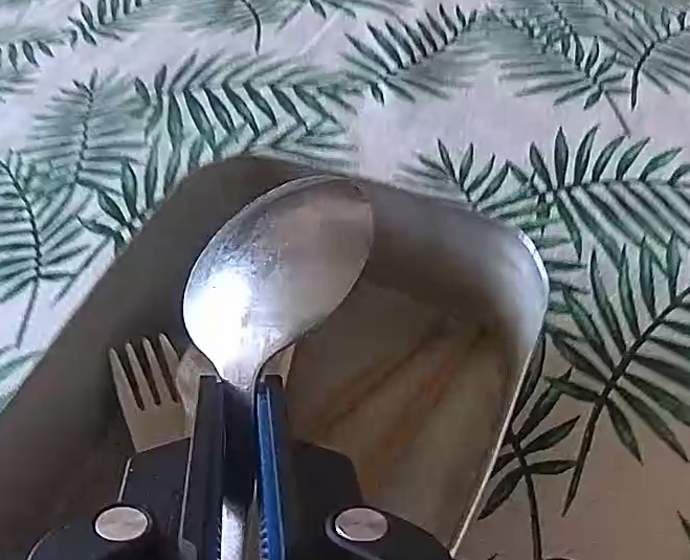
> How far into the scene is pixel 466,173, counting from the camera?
The depth is 278 millimetres.
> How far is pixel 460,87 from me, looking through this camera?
The depth is 317 millimetres.
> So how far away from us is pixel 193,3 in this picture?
389 millimetres, roughly.
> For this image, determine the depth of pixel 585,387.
Looks like 213 millimetres.
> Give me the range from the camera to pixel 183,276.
Estimated at 214 millimetres.
